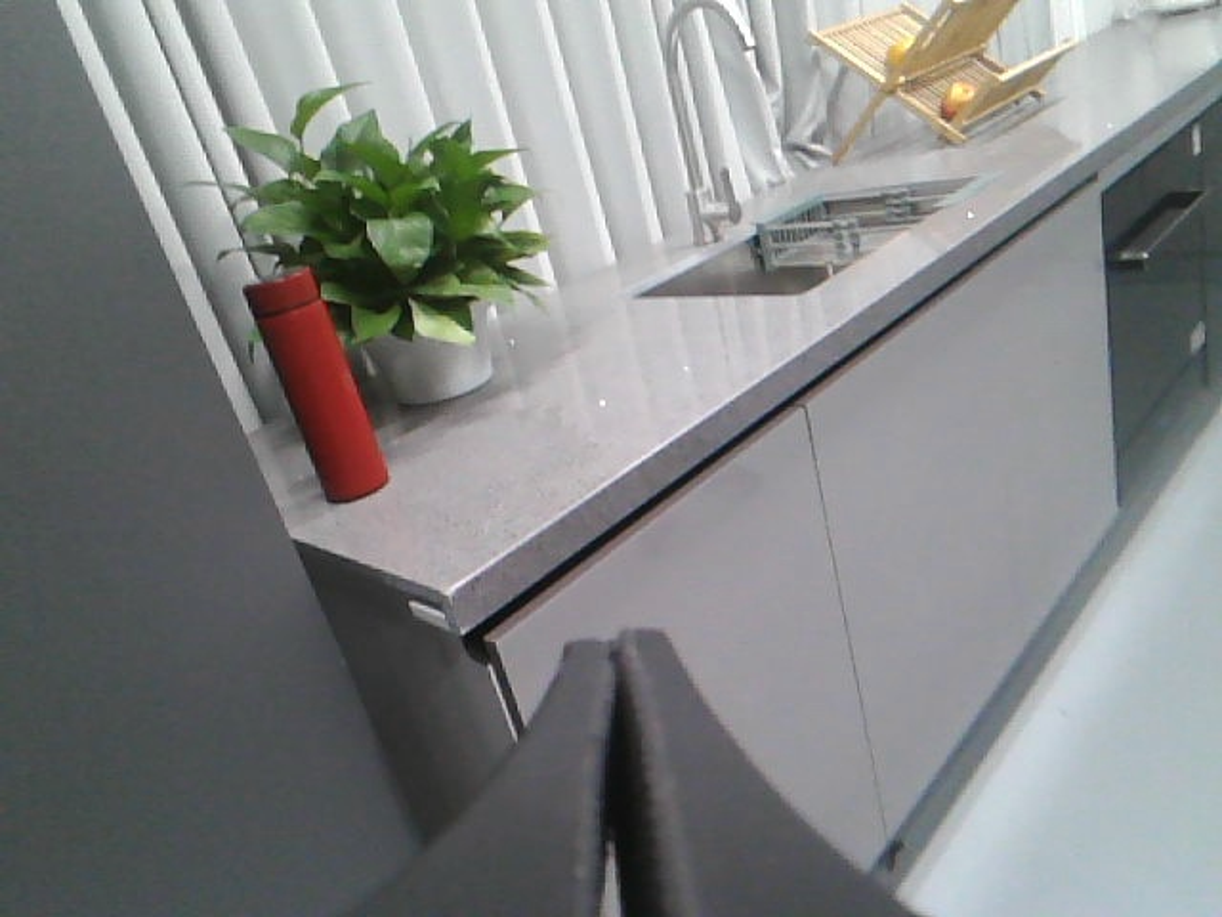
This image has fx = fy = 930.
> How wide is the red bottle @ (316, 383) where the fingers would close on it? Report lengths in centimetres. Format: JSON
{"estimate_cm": 6.4}
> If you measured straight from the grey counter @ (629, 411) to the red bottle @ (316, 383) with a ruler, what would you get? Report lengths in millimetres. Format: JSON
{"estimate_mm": 317}
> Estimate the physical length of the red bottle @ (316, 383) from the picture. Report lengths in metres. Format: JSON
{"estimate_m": 0.230}
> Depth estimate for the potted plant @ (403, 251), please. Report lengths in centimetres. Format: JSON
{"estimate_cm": 100.1}
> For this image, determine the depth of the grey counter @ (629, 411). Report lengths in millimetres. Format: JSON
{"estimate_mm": 994}
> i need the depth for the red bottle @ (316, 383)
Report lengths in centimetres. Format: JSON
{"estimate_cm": 89.6}
